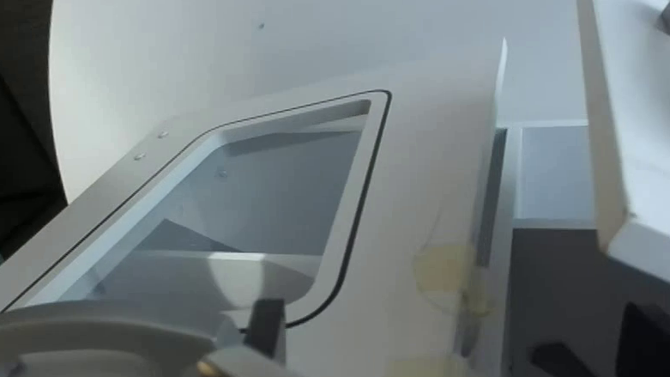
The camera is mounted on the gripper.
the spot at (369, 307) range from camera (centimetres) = 19.4
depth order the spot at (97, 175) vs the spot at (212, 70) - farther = spot at (97, 175)
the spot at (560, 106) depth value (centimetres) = 45.1
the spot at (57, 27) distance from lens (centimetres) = 54.7
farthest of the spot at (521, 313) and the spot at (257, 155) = spot at (257, 155)
